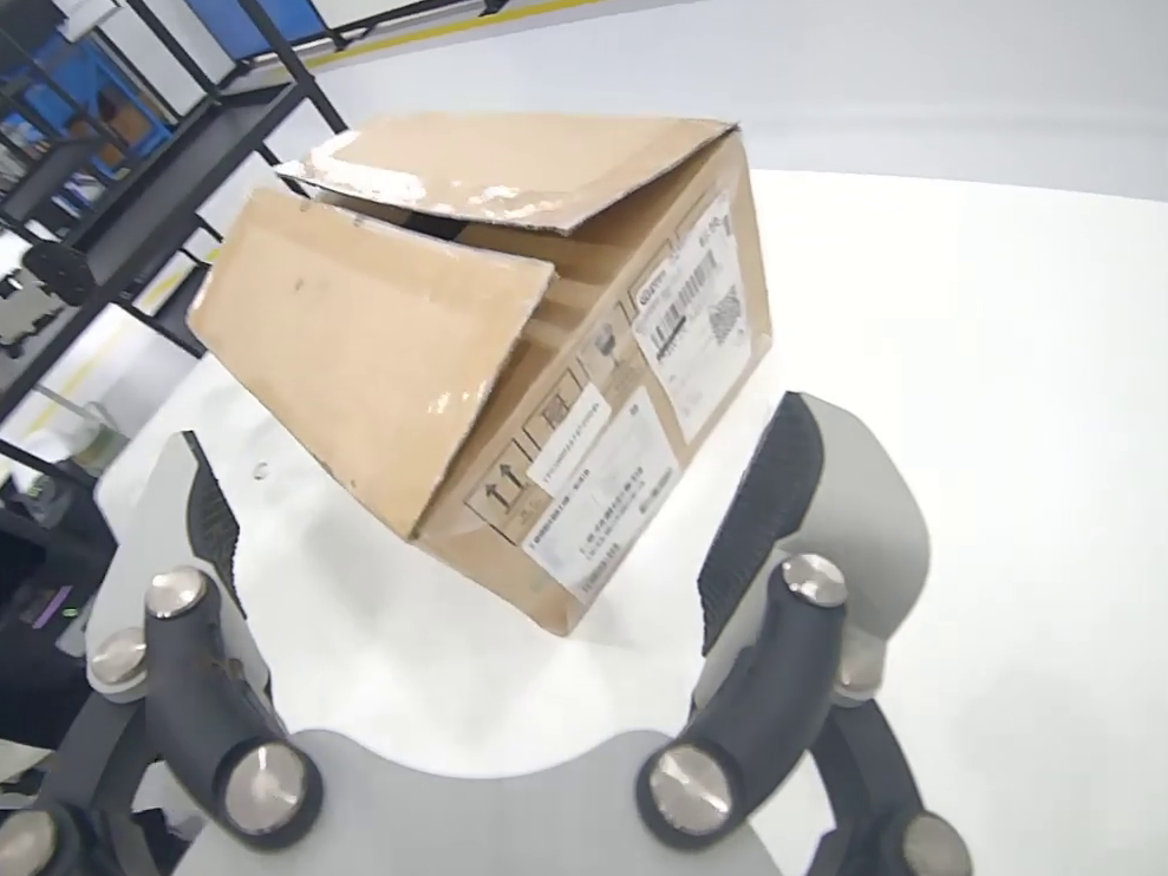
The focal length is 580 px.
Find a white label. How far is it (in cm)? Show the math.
Location: (625, 477)
Edges: (552, 577), (661, 427)
Size in the image = √((661 - 552)² + (577 - 427)²) = 185 px
True size ≈ 9.7 cm
Distance = focal length × true size / size in the image = 580 × 9.7 / 185 = 30.4 cm
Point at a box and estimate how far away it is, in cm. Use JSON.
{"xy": [504, 325], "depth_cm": 22.1}
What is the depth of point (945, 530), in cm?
27.4
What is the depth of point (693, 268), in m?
0.27
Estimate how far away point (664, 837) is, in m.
0.05
